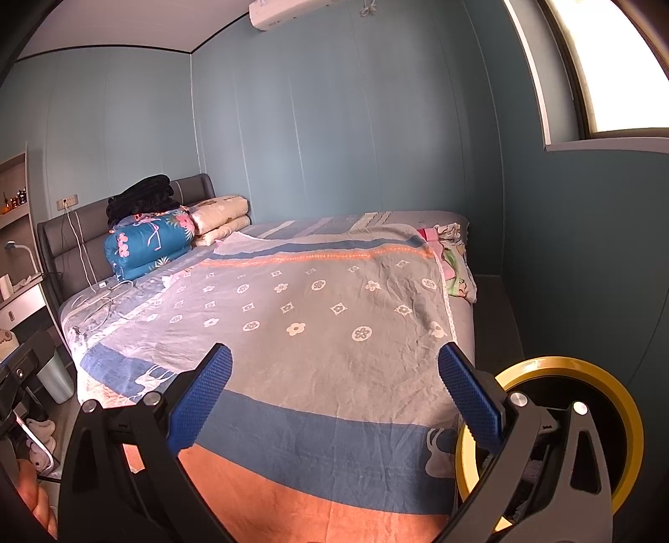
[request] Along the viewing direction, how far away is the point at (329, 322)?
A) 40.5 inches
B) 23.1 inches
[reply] B
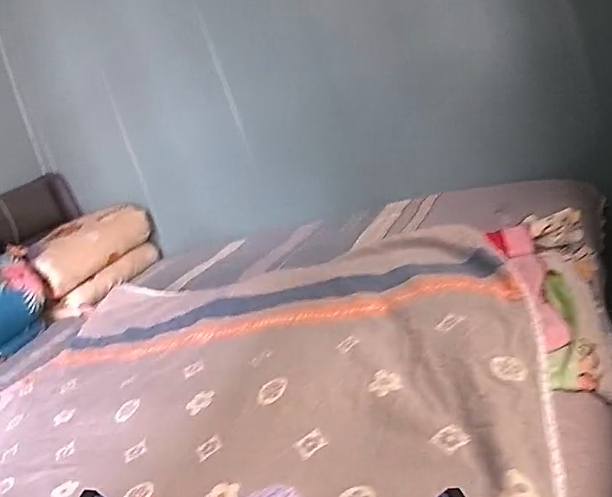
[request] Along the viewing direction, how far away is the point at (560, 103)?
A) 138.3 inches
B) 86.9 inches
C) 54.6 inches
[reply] C
